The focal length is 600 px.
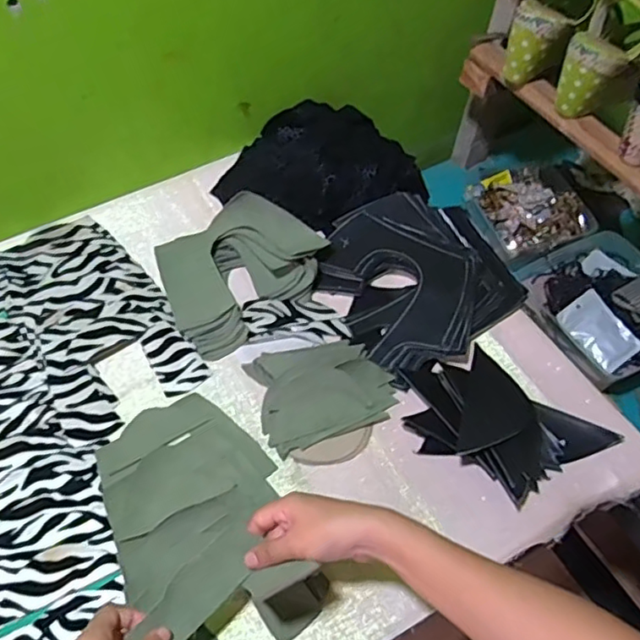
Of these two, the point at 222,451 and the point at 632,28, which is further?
the point at 632,28

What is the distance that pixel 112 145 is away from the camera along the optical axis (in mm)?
755

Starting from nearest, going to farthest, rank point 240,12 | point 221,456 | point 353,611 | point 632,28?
point 353,611, point 221,456, point 240,12, point 632,28

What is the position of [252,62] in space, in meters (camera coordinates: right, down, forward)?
(-0.084, -0.318, 0.753)

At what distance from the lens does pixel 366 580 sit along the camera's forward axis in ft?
1.792

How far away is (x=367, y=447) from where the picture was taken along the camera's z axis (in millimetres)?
622

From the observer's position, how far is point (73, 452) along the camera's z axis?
588 mm

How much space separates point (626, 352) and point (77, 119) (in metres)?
0.731

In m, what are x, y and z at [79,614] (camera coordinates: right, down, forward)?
(-0.205, 0.251, 0.506)

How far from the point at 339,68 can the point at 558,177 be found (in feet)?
1.289

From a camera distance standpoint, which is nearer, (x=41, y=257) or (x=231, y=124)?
(x=41, y=257)

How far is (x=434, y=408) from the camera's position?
625mm

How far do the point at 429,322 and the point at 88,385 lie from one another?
0.374 metres

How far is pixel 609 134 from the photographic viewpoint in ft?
2.387

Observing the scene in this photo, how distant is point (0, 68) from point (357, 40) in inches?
17.48

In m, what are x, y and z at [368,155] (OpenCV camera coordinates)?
(0.060, -0.207, 0.766)

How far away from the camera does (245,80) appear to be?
769 millimetres

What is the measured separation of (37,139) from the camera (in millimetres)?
704

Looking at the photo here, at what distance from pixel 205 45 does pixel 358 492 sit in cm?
52.8

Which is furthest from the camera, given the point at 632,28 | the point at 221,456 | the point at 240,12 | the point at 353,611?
the point at 632,28

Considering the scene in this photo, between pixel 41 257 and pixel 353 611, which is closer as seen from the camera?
pixel 353 611

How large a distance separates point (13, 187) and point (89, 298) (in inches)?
7.38

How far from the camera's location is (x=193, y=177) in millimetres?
816
